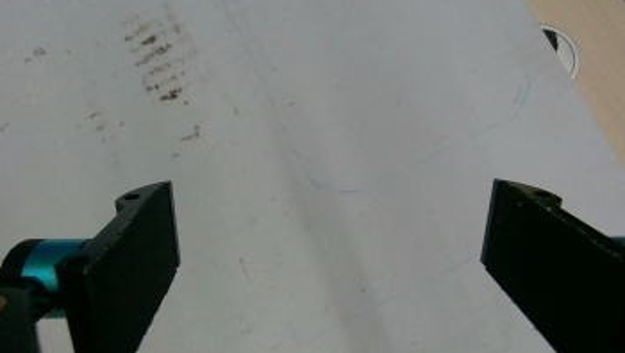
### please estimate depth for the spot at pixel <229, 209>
25.8 centimeters or so.

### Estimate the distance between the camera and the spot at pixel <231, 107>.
It's about 27.0 centimeters away.

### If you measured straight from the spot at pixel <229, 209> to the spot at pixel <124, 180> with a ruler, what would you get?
Around 7.5 centimeters, point to point.

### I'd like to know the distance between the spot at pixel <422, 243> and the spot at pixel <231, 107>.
Close to 16.0 centimeters.

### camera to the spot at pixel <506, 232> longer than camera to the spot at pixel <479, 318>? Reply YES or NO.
NO

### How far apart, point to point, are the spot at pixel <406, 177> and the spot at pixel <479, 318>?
My estimate is 10.3 centimeters.

